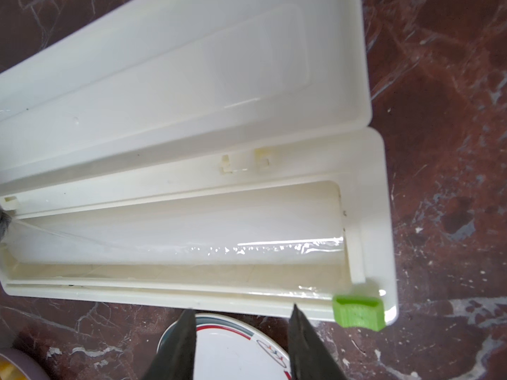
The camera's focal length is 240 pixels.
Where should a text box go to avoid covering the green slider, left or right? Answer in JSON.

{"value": "left"}

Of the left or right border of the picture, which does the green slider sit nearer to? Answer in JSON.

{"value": "right"}

